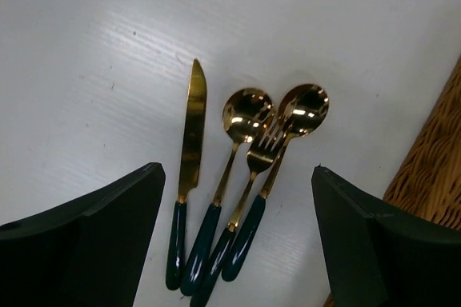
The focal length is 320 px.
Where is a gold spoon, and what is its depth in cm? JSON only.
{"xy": [249, 111], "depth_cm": 23.7}
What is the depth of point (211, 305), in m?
0.28
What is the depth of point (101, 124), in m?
0.25
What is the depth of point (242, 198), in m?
0.27
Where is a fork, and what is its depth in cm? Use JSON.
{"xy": [266, 145], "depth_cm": 25.4}
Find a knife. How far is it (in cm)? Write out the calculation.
Location: (197, 89)
Endpoints: (174, 289), (201, 67)
Apparent size = √((201 - 174)² + (289 - 67)²) = 224 px
Real size ≈ 18.8 cm
Distance = focal length · real size / apparent size = 320 · 18.8 / 224 = 26.9 cm
